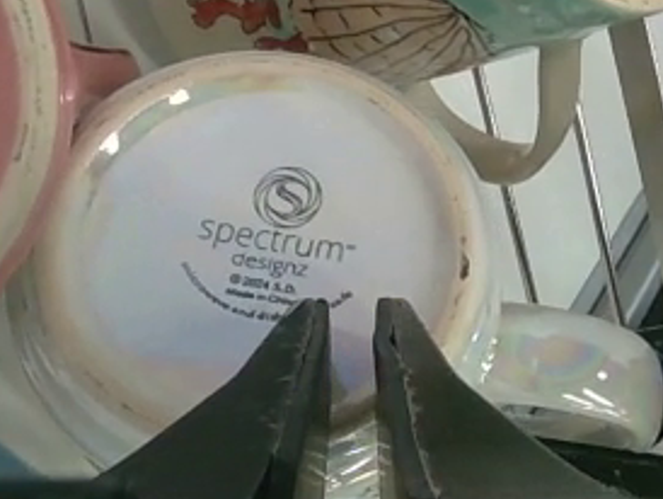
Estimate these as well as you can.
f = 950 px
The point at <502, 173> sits 282 mm from the camera.
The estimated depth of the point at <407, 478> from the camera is 81 mm.
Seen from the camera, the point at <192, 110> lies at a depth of 168 mm.
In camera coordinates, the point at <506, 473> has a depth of 81 mm.
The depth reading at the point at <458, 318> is 159 mm.
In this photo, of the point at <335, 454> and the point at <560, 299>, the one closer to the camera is the point at <335, 454>.
